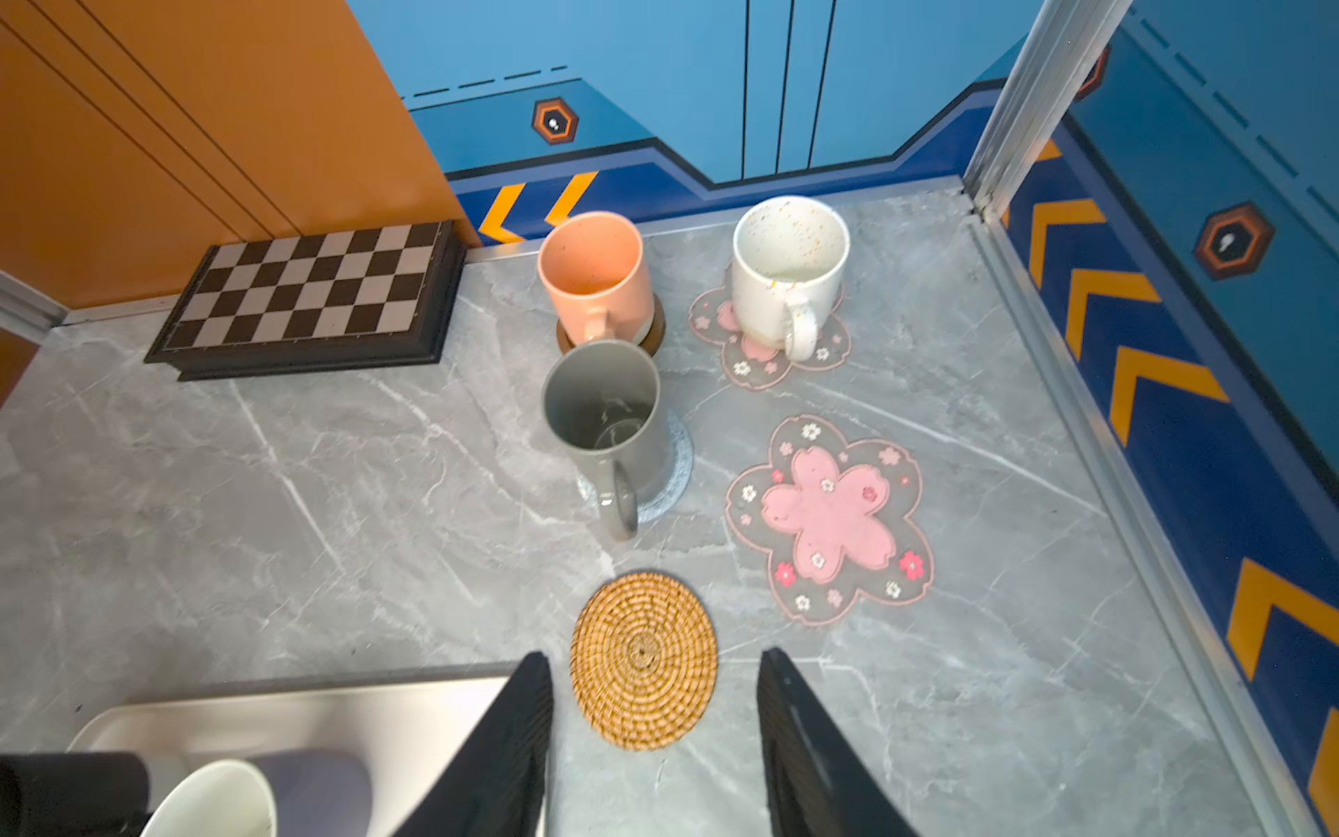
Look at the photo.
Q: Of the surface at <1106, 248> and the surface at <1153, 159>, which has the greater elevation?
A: The surface at <1153, 159>
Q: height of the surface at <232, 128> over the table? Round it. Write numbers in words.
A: Six inches
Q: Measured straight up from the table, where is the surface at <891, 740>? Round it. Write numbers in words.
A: Zero inches
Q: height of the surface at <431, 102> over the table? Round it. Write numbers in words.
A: Six inches
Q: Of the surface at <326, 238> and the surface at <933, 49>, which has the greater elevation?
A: The surface at <933, 49>
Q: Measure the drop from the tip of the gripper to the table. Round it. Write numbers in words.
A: Eleven inches
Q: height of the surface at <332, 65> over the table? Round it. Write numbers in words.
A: Seven inches
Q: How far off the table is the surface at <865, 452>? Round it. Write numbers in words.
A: Zero inches
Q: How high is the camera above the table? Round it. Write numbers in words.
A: Fifteen inches
